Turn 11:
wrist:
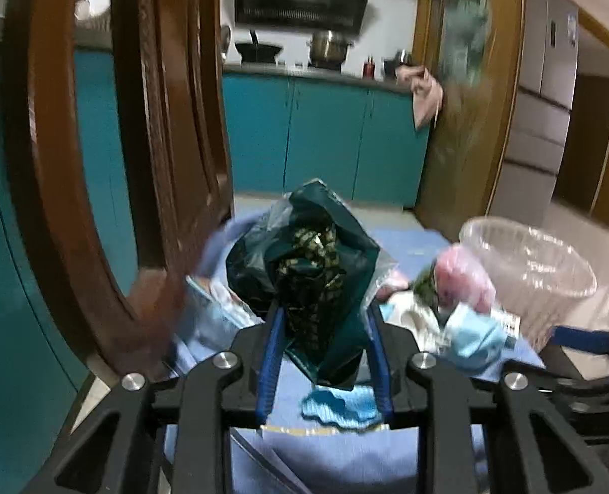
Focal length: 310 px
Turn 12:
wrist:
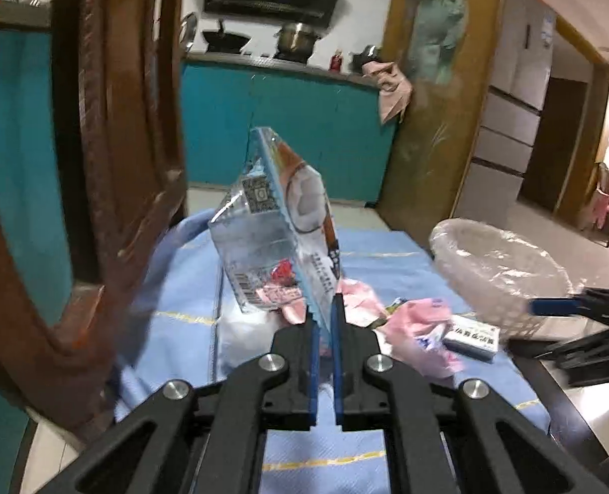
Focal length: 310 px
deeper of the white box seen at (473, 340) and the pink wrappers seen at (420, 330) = the white box
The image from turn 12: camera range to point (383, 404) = 6.9 centimetres
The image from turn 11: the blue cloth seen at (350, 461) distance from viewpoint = 18.9 centimetres
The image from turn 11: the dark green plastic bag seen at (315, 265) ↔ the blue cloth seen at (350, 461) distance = 17.5 centimetres
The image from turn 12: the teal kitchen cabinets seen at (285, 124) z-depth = 161.1 centimetres
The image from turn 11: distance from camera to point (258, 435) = 19.5 centimetres
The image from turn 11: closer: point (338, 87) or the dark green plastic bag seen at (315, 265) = the dark green plastic bag seen at (315, 265)
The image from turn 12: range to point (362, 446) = 20.2 centimetres
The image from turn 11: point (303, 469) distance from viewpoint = 18.3 centimetres
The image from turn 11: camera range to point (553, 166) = 158.7 centimetres
